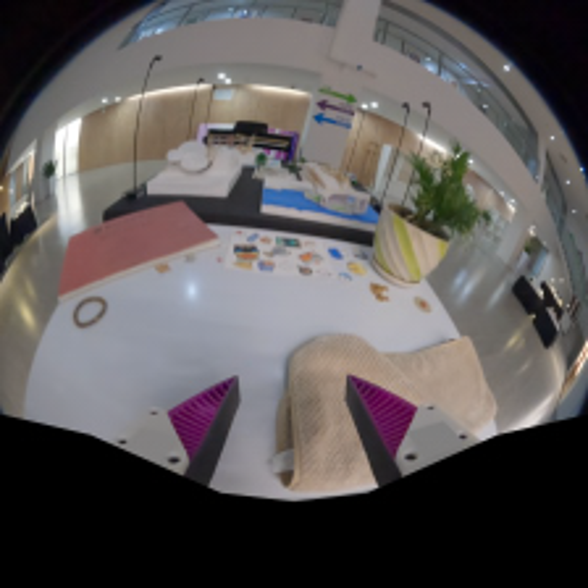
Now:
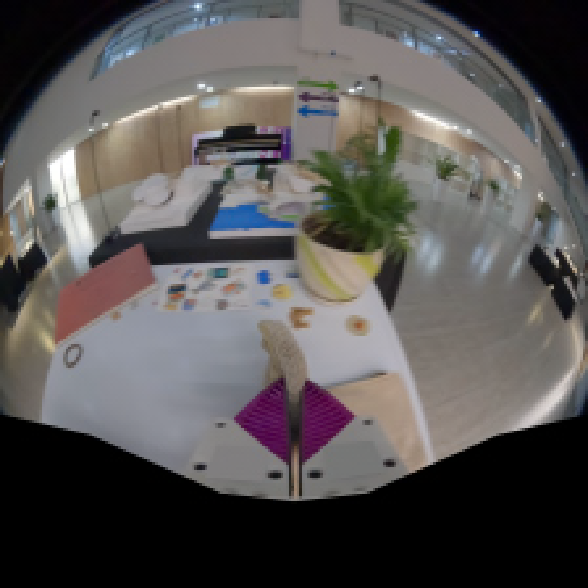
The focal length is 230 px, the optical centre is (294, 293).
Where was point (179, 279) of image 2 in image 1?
[245, 240]
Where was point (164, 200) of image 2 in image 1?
[201, 168]
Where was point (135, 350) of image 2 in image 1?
[203, 307]
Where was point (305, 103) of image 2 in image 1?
[322, 111]
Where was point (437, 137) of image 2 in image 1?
[436, 163]
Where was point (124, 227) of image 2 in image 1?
[151, 187]
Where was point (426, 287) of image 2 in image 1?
hidden
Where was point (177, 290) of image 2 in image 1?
[245, 250]
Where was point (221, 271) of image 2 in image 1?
[291, 241]
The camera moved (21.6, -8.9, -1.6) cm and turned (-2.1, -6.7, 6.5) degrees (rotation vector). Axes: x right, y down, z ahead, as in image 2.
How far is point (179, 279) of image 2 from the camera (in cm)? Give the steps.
In image 1: (245, 240)
Lens distortion: too large to triangulate
Depth by eye ≈ 51.2 cm
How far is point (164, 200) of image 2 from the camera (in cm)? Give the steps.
In image 1: (201, 168)
Lens distortion: too large to triangulate
Depth by eye ≈ 77.4 cm
